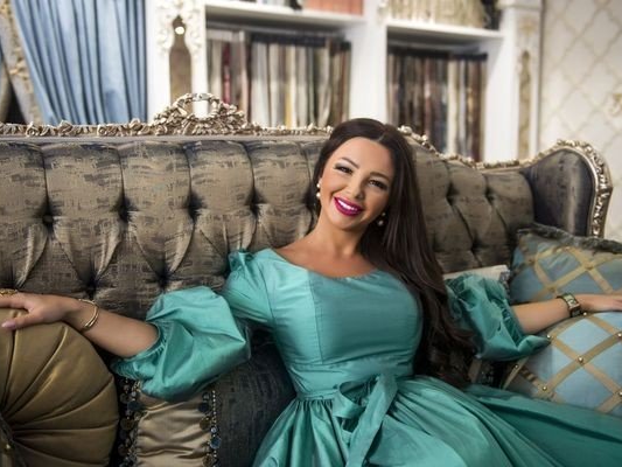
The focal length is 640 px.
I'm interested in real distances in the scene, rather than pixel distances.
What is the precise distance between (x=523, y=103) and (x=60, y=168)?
242 centimetres

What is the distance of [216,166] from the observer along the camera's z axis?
147 centimetres

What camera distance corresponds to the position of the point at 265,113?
2.55 meters

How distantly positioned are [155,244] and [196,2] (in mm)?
1216

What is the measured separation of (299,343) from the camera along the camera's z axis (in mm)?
1347

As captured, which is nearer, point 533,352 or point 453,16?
point 533,352

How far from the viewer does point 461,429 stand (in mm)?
1187

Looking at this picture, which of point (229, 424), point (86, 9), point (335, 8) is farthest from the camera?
point (335, 8)

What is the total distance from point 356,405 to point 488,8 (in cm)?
234

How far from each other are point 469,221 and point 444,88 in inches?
50.6

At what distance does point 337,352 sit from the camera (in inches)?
52.8

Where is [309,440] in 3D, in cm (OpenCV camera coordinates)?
(0, 40, 124)

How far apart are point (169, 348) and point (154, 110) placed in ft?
4.40

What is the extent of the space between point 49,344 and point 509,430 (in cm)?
86

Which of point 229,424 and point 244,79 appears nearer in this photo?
point 229,424

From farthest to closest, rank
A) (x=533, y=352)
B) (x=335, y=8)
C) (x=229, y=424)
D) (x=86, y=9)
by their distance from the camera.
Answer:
1. (x=335, y=8)
2. (x=86, y=9)
3. (x=533, y=352)
4. (x=229, y=424)

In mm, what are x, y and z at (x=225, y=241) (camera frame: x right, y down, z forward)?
(-195, 17, 1469)

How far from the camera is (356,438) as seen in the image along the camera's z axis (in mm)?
1197

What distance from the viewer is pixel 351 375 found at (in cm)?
134

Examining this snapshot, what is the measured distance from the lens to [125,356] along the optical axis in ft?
3.84

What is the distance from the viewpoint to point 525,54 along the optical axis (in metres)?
3.04

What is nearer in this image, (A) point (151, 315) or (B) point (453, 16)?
(A) point (151, 315)

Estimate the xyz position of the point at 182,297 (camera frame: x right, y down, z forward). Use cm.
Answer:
(-26, 13, 130)
